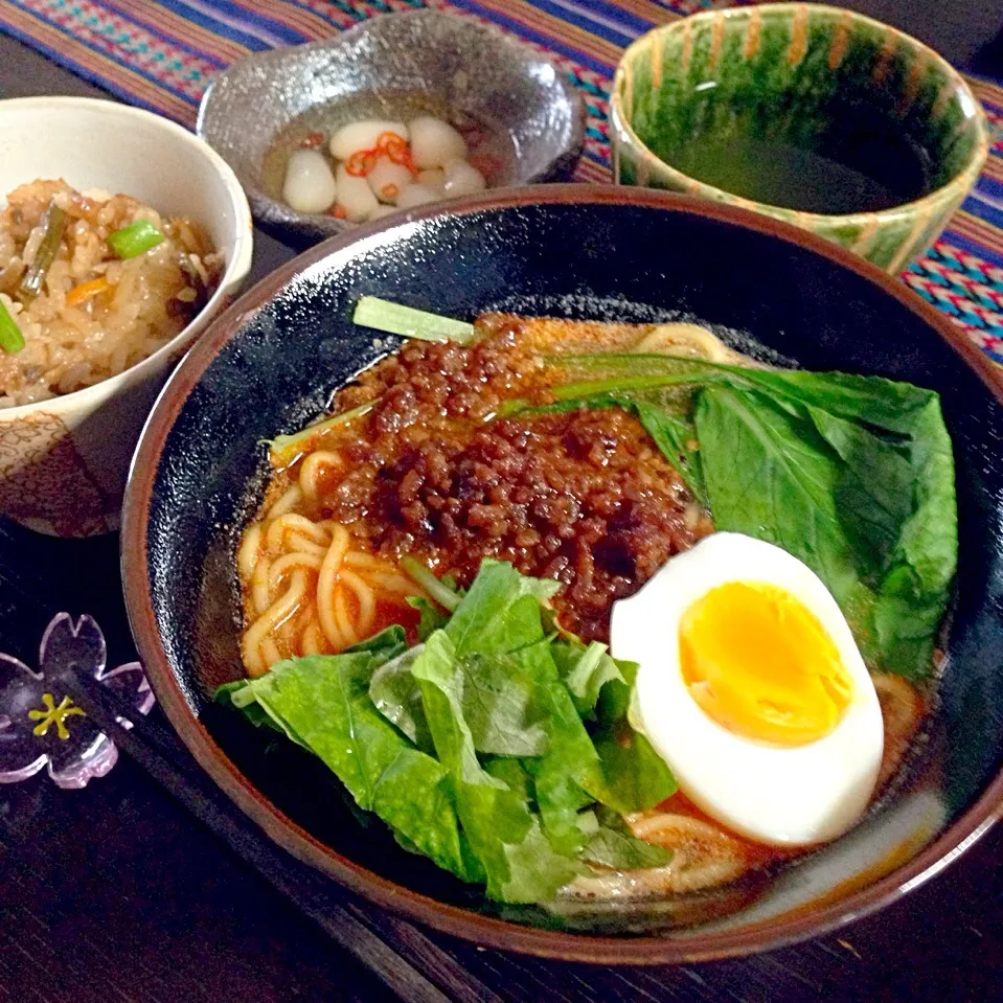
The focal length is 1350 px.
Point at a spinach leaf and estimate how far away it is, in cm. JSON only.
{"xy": [844, 505], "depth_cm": 27.0}
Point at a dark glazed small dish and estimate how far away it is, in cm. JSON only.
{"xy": [391, 92], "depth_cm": 35.4}
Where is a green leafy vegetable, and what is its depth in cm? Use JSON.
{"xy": [477, 738], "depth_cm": 22.5}
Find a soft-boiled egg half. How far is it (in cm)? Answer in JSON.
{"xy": [752, 689], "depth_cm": 24.6}
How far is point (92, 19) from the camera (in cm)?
38.0
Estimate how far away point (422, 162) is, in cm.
34.1
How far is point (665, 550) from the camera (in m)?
0.262
